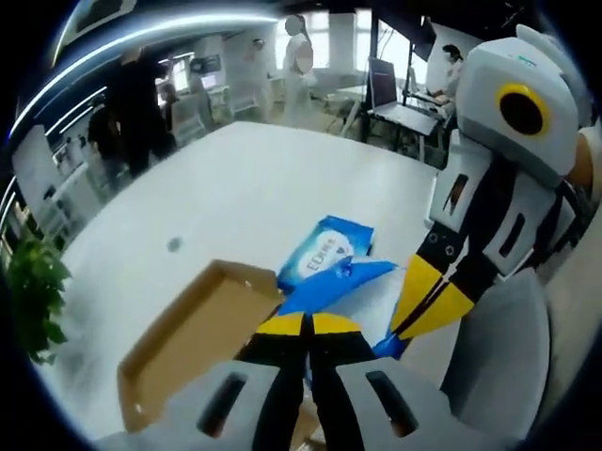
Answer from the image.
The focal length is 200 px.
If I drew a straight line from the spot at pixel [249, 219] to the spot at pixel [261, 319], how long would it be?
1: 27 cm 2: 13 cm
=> 1: 27 cm
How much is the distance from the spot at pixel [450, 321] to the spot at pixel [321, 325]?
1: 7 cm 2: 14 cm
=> 1: 7 cm
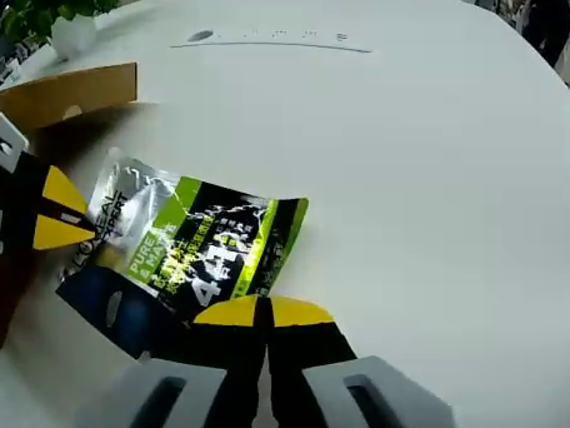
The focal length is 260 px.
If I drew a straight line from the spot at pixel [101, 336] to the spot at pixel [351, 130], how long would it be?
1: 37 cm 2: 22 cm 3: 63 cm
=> 2: 22 cm
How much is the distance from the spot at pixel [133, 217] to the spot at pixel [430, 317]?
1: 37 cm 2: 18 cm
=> 2: 18 cm
